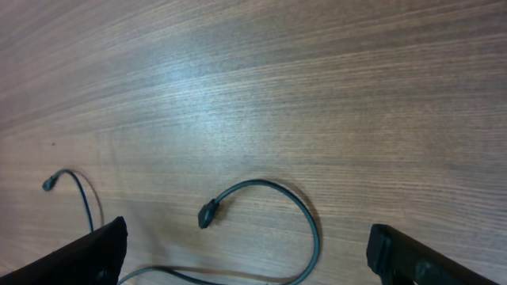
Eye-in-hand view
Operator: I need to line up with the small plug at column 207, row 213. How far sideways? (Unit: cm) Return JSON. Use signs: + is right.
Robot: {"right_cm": -5.2}
